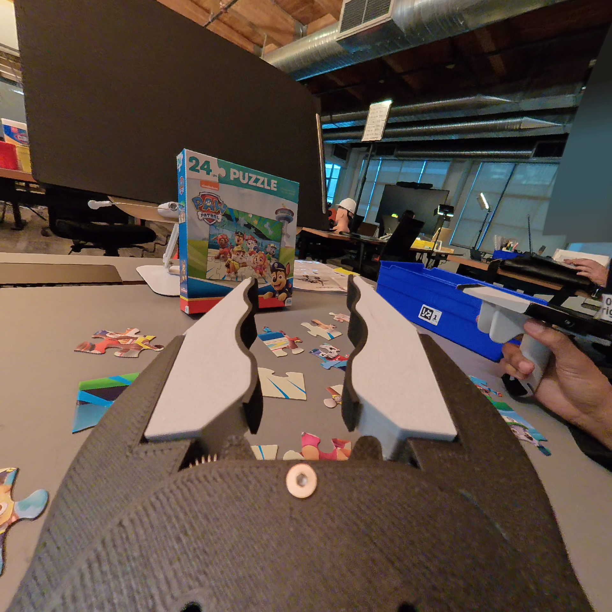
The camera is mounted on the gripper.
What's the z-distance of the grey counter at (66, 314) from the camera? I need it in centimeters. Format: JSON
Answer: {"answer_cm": 31.1}
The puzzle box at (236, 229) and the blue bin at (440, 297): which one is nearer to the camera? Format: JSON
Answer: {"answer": "puzzle box"}
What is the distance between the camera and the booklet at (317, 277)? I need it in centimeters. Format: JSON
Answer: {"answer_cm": 70.0}
